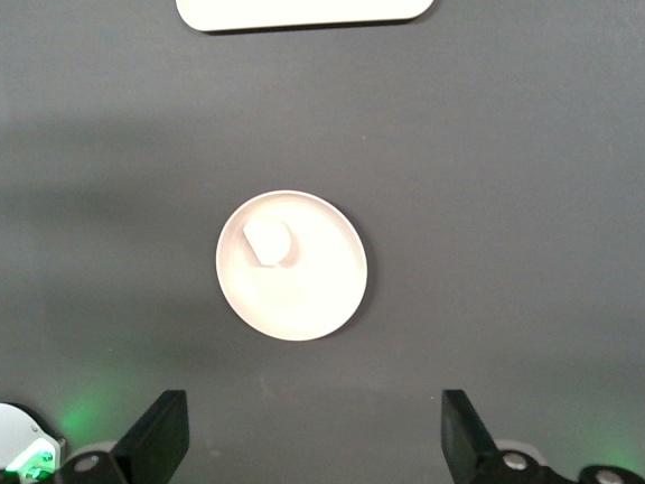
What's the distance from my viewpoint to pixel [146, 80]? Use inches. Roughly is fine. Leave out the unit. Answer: 22
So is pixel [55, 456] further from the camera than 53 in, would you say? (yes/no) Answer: no
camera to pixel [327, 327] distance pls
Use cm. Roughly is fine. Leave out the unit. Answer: 57
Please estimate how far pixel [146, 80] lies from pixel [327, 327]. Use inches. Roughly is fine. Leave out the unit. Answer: 15
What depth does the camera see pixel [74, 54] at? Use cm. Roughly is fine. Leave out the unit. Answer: 57
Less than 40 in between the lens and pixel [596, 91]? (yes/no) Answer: yes
